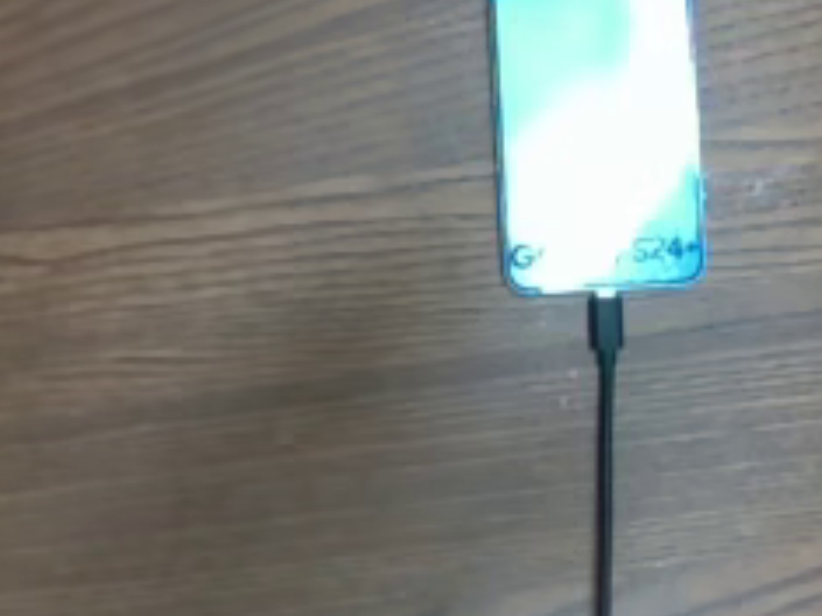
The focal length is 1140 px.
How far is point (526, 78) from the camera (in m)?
0.425
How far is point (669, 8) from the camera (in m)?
0.426
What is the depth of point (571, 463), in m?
0.435
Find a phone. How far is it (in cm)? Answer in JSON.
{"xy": [599, 138], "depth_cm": 42.6}
